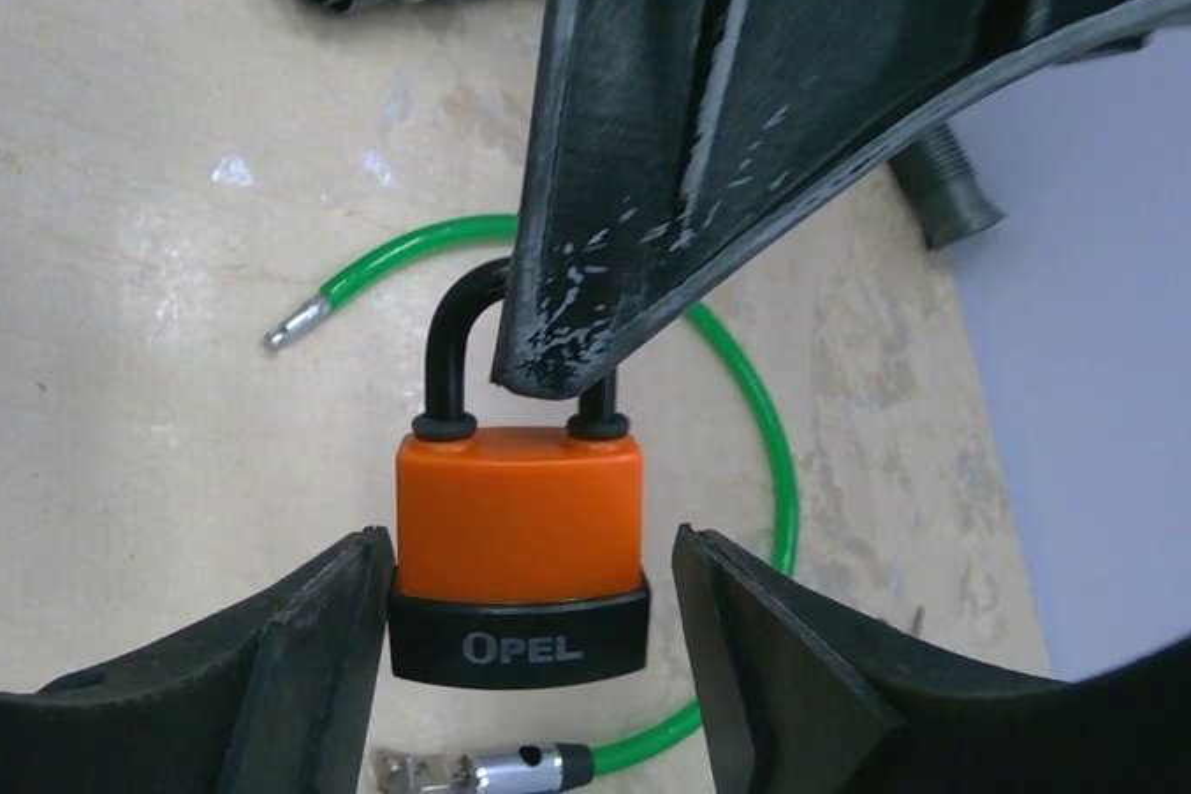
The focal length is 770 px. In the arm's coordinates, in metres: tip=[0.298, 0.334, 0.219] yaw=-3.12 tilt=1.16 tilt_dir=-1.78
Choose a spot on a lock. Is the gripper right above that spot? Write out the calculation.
Lock: pixel (518, 608)
Going straight down, the gripper lands at: (535, 516)
Error right in the image ≈ -0.011 m
Error up in the image ≈ -0.017 m
Image right, in the arm's axes = (cos(yaw), sin(yaw)) = (cos(-3.12), sin(-3.12)) = (-1.000, -0.022)
Image up, in the arm's axes = (-sin(yaw), cos(yaw)) = (0.022, -1.000)
Move = error right · image right + error up · image up = -0.011 · (-1.000, -0.022) + (-0.017) · (0.022, -1.000) = (0.011, 0.017) m
Target = tip + move = (0.298, 0.334) + (0.011, 0.017) = (0.309, 0.351) m
Length of the move = √(0.011² + 0.017²) = 0.02025 m
Lined up (within 0.02 m)? 0.02025 ≥ 0.02, so no
